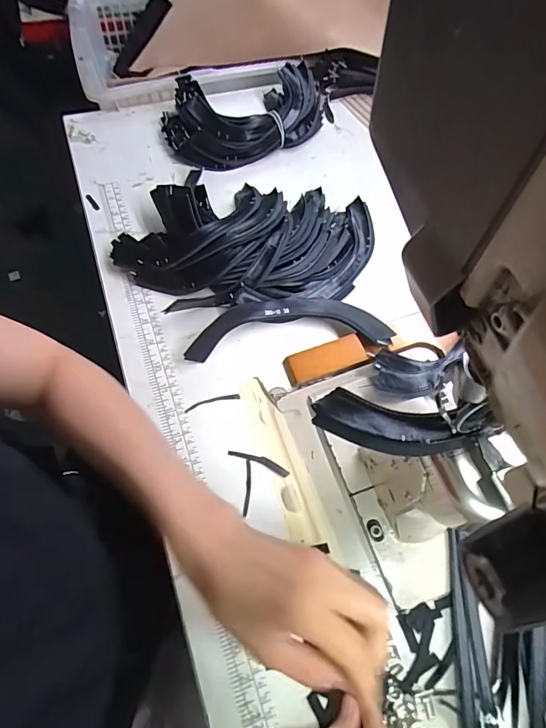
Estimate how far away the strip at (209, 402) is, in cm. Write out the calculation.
Edges: (184, 411), (240, 395)
Real size ~ 5.7 cm
Apparent size = sqrt((240 - 184)**2 + (411 - 395)**2) = 58 px
Focal length ~ 430 px
Distance from the camera = focal length * real size / apparent size = 430 * 5.7 / 58 = 42.3 cm
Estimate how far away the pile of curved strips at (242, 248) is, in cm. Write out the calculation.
Edges: (110, 252), (373, 238)
Real size ~ 29.1 cm
Apparent size = sqrt((373 - 110)**2 + (252 - 238)**2) = 263 px
Distance from the camera = focal length * real size / apparent size = 430 * 29.1 / 263 = 47.6 cm
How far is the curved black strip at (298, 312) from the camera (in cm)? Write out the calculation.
Edges: (184, 354), (395, 334)
Real size ~ 21.7 cm
Apparent size = sqrt((395 - 184)**2 + (354 - 334)**2) = 212 px
Distance from the camera = focal length * real size / apparent size = 430 * 21.7 / 212 = 44.0 cm
